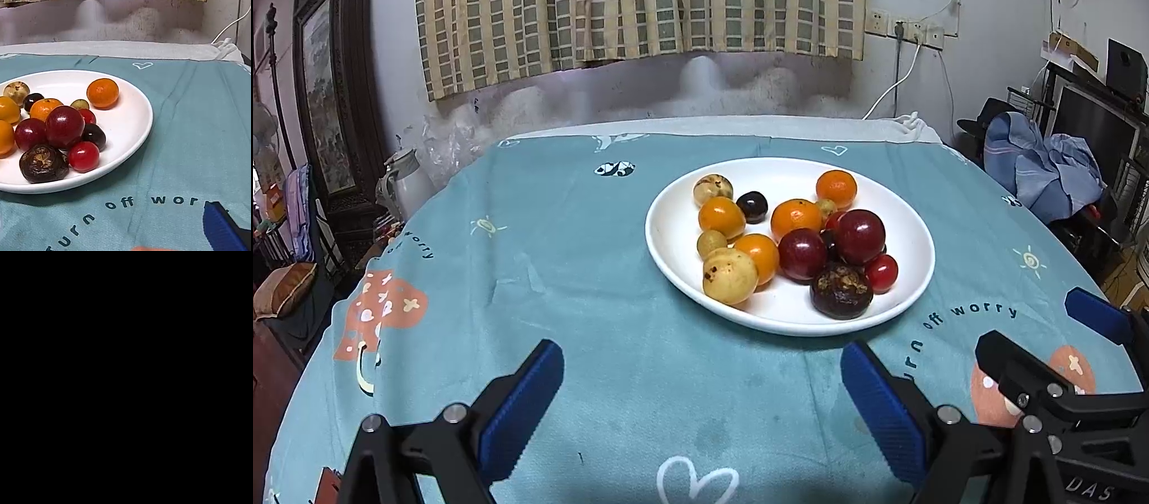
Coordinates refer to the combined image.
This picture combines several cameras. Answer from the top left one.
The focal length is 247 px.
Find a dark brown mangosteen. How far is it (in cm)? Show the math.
Location: (43, 163)
Endpoints: (20, 170), (63, 158)
Apparent span = √((63 - 20)² + (170 - 158)²) = 45 px
Actual span ≈ 4.4 cm
Distance from the camera = focal length × actual span / apparent span = 247 × 4.4 / 45 = 24.2 cm
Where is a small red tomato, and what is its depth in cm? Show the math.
Location: (83, 156)
Endpoints: (67, 157), (99, 157)
Apparent span = 99 - 67 = 32 px
Actual span ≈ 3.0 cm
Distance from the camera = focal length × actual span / apparent span = 247 × 3.0 / 32 = 23.2 cm
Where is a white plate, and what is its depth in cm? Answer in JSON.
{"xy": [134, 122], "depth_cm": 29.8}
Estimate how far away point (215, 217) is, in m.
0.094
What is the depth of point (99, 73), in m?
0.380
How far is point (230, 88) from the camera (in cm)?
36.8
